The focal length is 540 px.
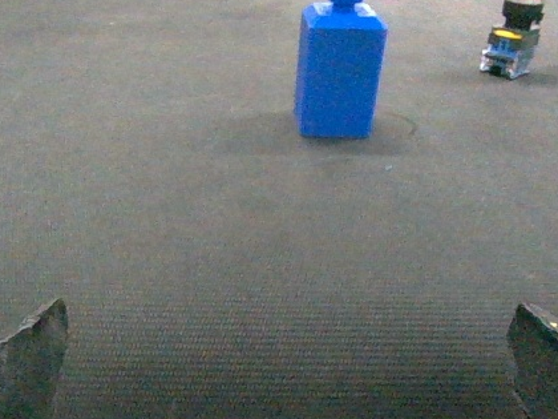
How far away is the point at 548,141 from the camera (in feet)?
1.183

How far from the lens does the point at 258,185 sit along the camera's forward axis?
0.960 ft

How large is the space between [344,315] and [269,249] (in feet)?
0.161

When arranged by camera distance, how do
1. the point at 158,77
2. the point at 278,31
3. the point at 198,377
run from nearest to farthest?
the point at 198,377, the point at 158,77, the point at 278,31

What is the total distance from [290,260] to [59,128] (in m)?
0.197

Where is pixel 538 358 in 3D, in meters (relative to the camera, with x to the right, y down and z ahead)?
(0.045, 0.026, 0.096)

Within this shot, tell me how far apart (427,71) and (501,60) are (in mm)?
60

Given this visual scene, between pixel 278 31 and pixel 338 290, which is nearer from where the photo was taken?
pixel 338 290

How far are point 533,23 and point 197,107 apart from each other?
285mm

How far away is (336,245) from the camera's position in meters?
0.251

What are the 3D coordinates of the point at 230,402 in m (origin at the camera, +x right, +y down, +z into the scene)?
(-0.018, 0.070, 0.194)

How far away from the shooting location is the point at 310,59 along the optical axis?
1.052 ft

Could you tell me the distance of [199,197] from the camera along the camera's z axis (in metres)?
0.280

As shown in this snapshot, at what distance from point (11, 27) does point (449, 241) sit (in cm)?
52.6

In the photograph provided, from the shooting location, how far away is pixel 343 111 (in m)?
0.339

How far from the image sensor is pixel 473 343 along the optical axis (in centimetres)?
21.1

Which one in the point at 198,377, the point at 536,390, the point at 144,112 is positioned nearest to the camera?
the point at 536,390

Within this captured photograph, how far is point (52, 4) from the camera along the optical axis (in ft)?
2.210

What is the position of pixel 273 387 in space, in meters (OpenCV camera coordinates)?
(-0.002, 0.065, 0.196)

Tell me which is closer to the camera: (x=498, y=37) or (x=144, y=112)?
(x=144, y=112)

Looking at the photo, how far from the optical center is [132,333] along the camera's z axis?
20.3 centimetres

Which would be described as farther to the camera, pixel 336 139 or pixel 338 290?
pixel 336 139

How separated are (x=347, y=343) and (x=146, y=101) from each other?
10.12 inches
